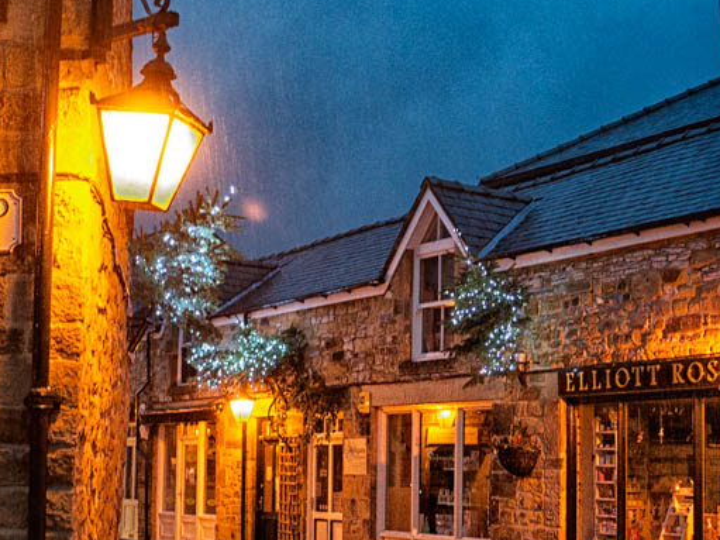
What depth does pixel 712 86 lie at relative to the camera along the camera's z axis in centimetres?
1795

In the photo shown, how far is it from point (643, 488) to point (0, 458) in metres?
10.7

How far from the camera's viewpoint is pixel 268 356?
68.0 feet

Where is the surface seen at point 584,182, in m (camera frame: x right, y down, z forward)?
(3.36, -1.30, 17.30)

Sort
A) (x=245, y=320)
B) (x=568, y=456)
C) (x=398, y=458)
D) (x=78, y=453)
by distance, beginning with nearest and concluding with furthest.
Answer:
(x=78, y=453) → (x=568, y=456) → (x=398, y=458) → (x=245, y=320)

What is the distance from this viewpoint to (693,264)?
44.9 ft

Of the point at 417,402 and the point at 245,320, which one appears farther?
the point at 245,320

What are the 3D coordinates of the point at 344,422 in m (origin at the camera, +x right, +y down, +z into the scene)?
(-0.24, 2.53, 19.14)

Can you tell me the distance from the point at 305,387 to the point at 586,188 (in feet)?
20.3

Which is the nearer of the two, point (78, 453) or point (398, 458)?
point (78, 453)

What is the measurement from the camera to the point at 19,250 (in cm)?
538

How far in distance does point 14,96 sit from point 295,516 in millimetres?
15460

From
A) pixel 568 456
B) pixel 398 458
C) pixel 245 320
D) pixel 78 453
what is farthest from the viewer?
pixel 245 320

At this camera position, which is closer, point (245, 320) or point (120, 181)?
point (120, 181)

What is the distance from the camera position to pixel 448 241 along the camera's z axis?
57.9ft

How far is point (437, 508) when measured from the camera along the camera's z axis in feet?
57.1

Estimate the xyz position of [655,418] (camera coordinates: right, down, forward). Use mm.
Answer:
(3729, 1862, 14277)

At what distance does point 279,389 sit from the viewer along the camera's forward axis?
20.6 m

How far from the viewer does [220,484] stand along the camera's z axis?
22.4m

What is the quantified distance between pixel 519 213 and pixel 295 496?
21.0 feet

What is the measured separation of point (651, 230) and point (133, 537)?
51.9 feet

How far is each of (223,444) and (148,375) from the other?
3.56m

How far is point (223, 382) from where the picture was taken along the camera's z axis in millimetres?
22274
